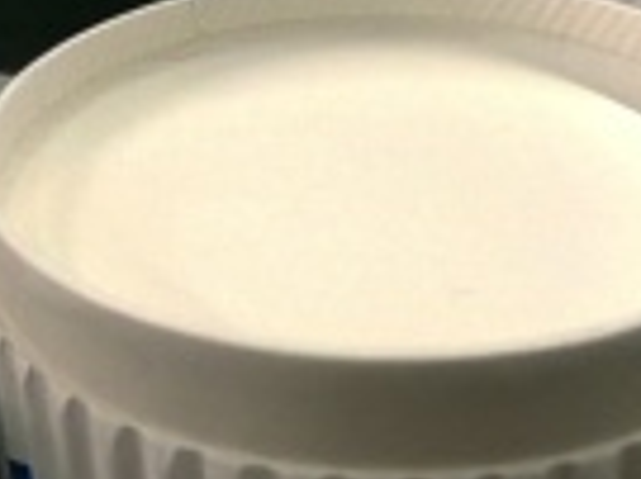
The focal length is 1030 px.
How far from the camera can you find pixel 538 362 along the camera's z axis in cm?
5.5

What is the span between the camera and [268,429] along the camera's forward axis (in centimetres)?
5.5

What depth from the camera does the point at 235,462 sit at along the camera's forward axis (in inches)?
2.21

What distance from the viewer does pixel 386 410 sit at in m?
0.05

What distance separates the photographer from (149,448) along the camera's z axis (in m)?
0.06

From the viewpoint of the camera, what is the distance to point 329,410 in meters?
0.05

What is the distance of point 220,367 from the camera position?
5.5 centimetres

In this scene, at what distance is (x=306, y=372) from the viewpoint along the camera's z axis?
0.176 ft
